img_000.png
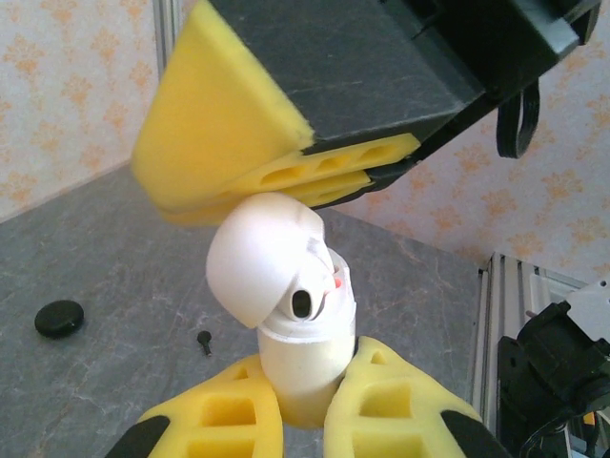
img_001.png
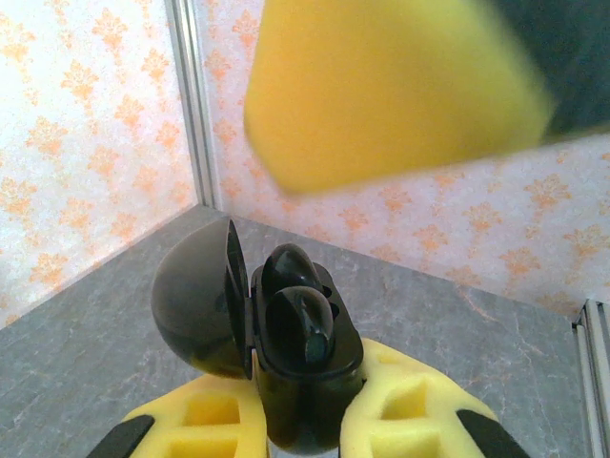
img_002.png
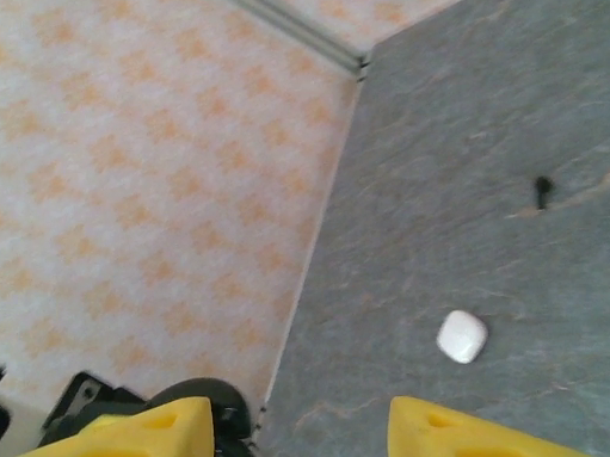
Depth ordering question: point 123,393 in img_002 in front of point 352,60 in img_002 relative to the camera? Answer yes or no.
yes
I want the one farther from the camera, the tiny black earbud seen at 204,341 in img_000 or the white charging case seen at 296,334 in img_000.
the tiny black earbud
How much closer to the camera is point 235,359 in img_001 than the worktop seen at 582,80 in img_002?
38.6 cm
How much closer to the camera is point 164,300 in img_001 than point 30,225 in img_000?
51.3 cm
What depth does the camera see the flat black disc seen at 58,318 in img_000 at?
43.3 cm
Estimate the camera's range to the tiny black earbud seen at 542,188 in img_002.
43.9 cm
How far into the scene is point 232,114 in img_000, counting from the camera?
6.9 cm
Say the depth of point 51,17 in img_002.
66.3 cm
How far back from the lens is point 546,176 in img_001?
51.9 cm
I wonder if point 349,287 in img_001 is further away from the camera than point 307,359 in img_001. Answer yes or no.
yes
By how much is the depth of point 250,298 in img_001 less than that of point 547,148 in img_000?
49.5 cm
